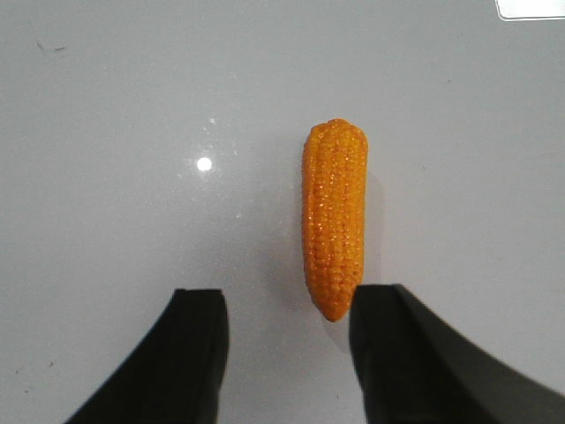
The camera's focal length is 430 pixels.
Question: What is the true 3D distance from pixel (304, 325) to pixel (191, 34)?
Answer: roughly 280 mm

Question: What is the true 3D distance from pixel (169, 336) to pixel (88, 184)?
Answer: roughly 284 mm

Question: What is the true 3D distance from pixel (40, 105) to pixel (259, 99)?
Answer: roughly 191 mm

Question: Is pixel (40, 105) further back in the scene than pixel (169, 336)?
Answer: yes

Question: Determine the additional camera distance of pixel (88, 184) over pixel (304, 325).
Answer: roughly 56 mm

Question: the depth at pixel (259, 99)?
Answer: roughly 365 mm

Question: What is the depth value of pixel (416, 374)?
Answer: roughly 85 mm

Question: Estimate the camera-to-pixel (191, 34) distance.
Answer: roughly 402 mm

